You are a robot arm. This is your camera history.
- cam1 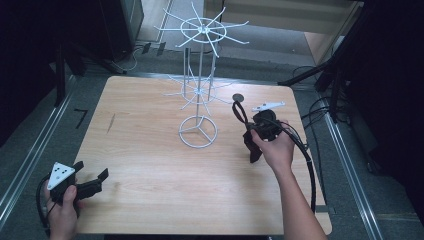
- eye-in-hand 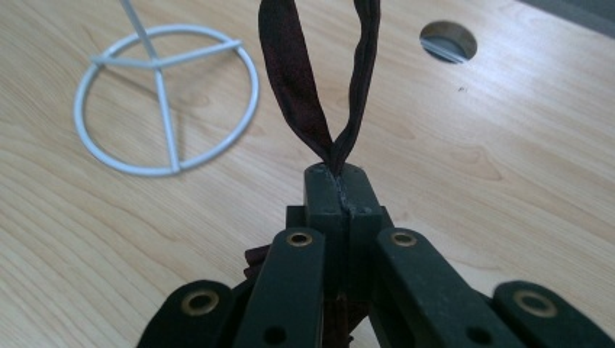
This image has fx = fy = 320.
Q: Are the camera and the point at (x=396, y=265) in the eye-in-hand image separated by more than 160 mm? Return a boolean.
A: False
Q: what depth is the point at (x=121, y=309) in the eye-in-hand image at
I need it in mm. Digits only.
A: 184
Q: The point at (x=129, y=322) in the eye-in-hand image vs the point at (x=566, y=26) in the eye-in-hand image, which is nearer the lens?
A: point at (x=129, y=322) in the eye-in-hand image
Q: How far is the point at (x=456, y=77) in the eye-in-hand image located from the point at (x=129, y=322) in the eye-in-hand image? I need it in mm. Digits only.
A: 289
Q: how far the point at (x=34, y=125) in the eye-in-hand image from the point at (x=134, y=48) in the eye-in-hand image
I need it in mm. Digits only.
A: 94
